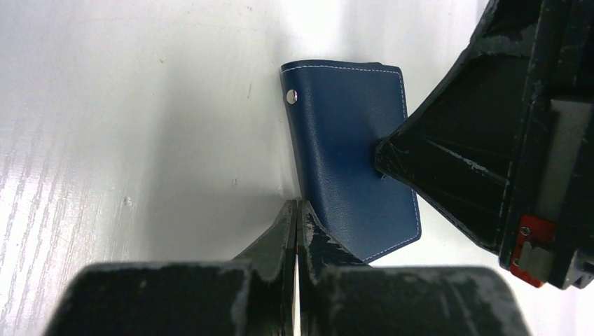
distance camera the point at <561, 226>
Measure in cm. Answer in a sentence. The distance between the lens and the point at <561, 226> is 6.7cm.
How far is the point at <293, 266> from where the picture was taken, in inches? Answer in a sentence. The range from the camera to the point at <293, 266> is 2.9in.
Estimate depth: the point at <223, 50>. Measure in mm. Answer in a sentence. In camera coordinates, the point at <223, 50> has a depth of 136mm.
